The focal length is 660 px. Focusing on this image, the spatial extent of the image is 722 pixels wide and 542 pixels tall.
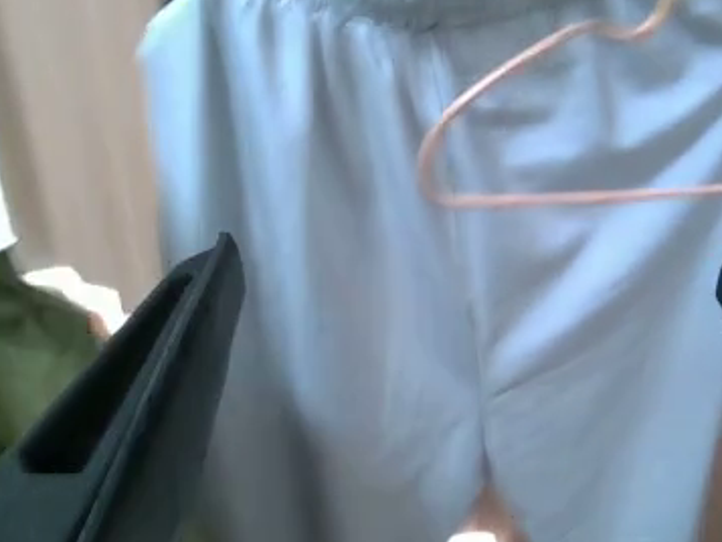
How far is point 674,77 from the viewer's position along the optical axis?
41.2 cm

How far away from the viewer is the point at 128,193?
112.3 cm

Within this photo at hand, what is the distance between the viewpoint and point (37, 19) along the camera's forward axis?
1048 millimetres

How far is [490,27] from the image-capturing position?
371 millimetres

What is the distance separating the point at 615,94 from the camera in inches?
16.16

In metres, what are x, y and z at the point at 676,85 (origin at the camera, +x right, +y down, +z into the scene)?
(0.207, -0.122, 0.415)

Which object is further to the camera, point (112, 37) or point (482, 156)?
point (112, 37)

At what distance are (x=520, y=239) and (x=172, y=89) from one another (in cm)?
24.2

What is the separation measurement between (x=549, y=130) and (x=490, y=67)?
59 mm

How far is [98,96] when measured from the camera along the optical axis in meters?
1.049

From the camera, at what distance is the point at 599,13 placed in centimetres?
38.0

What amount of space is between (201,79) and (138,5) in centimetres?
60.8

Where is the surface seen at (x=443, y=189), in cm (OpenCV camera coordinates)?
(5.5, -5.3, 42.7)

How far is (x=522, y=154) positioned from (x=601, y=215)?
0.278 feet

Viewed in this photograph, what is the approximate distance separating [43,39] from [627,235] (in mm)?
953

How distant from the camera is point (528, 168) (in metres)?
0.426

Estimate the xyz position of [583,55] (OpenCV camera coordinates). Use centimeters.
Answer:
(13.6, -13.2, 39.4)

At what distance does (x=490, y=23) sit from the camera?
369 millimetres

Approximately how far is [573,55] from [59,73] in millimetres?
920

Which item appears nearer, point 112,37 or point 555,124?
point 555,124
